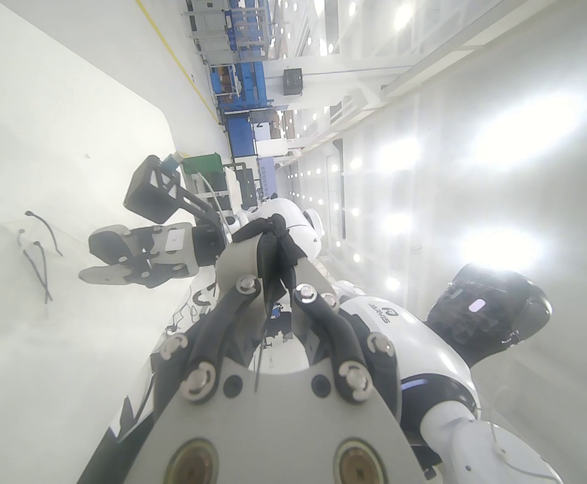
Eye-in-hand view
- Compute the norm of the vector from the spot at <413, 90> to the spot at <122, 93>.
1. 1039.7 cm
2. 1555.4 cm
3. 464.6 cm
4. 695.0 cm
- 3. 464.6 cm
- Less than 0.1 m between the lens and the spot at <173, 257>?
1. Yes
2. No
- 2. No
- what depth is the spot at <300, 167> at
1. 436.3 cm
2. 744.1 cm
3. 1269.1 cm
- 2. 744.1 cm
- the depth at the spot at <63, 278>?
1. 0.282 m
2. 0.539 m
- 1. 0.282 m
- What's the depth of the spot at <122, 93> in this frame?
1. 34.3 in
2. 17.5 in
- 2. 17.5 in
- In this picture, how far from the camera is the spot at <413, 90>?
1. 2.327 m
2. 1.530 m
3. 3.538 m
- 3. 3.538 m
